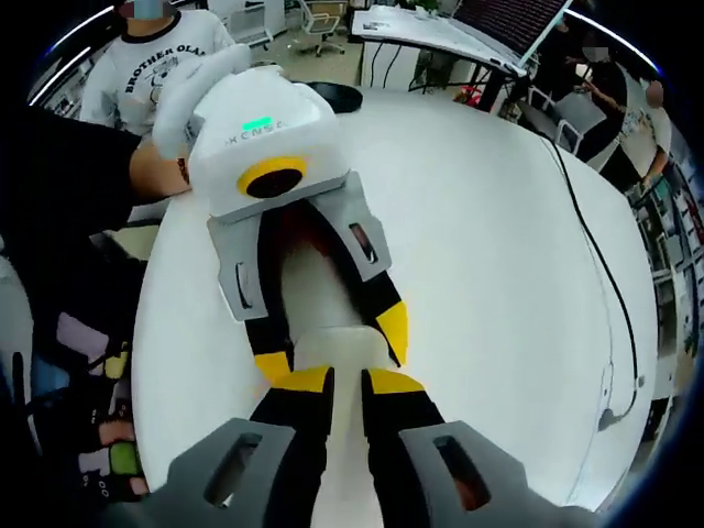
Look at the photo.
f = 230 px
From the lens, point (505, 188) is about 228 mm away.
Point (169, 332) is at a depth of 154 mm.
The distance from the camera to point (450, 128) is 265 mm.
